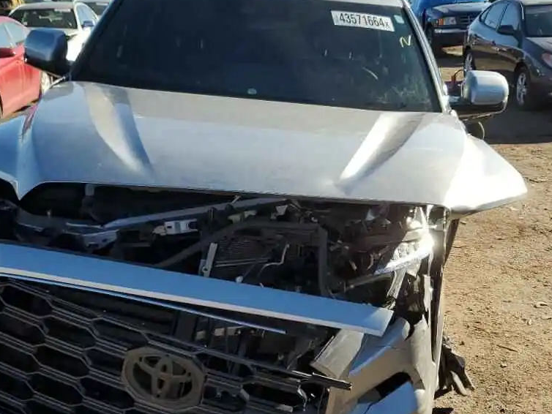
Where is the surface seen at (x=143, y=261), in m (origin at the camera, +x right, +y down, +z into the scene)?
(-0.43, 0.18, 2.32)

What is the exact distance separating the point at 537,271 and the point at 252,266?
11.3 ft

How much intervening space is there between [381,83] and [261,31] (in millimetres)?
695

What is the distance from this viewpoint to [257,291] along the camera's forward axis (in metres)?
1.96

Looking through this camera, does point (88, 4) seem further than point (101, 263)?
Yes

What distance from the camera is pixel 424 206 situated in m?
2.36

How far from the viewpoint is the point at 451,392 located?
3573 mm

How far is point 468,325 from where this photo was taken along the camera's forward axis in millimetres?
4317

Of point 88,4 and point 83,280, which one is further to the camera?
point 88,4

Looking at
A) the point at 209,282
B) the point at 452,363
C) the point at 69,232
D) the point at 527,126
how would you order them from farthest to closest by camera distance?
the point at 527,126 → the point at 452,363 → the point at 69,232 → the point at 209,282

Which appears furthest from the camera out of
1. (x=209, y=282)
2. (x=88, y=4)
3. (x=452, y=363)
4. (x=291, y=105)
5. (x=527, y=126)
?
(x=88, y=4)

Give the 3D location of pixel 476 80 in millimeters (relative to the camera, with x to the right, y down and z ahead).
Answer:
(1102, -695, 4082)

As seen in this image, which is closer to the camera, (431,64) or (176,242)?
(176,242)

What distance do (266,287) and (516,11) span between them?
10.7m

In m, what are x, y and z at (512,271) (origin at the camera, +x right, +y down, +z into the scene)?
(1.66, 0.45, 5.16)

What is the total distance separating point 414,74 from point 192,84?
116 centimetres

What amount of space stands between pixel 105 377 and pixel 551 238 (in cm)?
461

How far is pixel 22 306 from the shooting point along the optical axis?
2137 millimetres

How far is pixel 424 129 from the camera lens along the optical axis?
3156 millimetres

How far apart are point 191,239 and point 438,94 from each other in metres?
1.88

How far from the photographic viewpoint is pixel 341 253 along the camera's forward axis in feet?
7.75

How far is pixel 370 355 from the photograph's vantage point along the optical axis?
6.87 ft

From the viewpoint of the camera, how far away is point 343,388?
6.77ft
